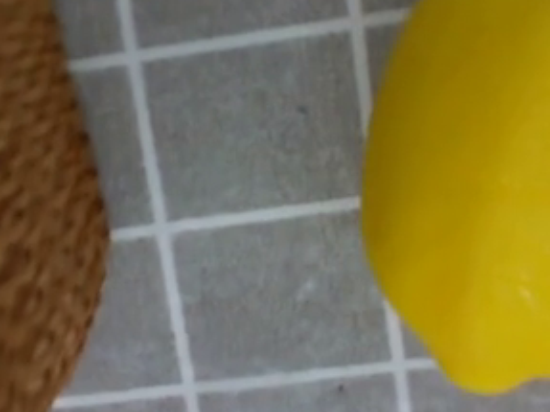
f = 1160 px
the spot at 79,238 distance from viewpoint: 23 cm
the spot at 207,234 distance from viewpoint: 25 cm
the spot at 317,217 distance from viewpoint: 25 cm
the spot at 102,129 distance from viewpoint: 25 cm
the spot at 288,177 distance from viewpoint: 25 cm
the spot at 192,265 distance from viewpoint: 26 cm
